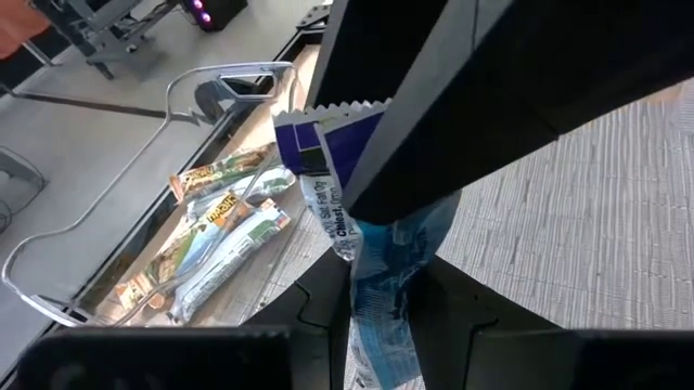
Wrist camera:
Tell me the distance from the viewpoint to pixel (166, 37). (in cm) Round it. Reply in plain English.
Pixel (166, 37) has a depth from the camera of 338 cm.
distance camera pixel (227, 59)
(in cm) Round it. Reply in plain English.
Looking through the camera, pixel (227, 59) is about 272 cm away.
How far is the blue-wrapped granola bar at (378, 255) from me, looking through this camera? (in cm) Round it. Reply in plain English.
The blue-wrapped granola bar at (378, 255) sits 8 cm from the camera.
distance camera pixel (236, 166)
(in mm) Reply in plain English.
Pixel (236, 166) sits 383 mm from the camera.
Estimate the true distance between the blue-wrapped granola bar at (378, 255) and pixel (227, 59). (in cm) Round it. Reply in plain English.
Measured point to point, the blue-wrapped granola bar at (378, 255) and pixel (227, 59) are 302 cm apart.
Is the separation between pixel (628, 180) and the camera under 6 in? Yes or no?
no
